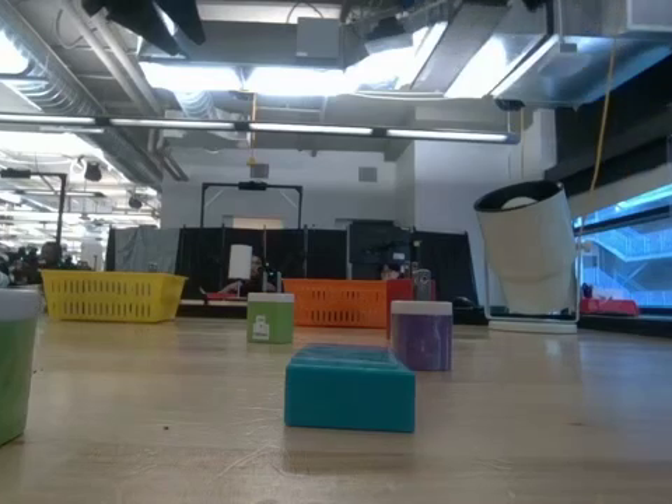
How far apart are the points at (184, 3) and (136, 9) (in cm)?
7.2
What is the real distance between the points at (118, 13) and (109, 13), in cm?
1.3
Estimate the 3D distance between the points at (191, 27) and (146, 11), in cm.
7.2
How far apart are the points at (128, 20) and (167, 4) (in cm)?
7.4
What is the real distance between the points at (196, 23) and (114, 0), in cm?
9.3
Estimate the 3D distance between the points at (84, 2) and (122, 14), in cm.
4.9
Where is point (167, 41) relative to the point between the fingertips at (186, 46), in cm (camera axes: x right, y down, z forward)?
-2.4, -1.0, 0.9
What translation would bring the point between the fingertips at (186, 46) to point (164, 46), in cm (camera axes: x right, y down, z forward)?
-2.7, -0.3, 0.7
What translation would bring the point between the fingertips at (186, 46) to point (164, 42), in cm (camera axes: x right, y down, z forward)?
-2.7, -0.8, 0.7
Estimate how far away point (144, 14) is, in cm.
50.3
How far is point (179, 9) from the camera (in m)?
0.455
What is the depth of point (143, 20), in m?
0.502
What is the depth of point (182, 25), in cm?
46.7
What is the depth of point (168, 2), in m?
0.440
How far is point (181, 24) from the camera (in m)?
0.465
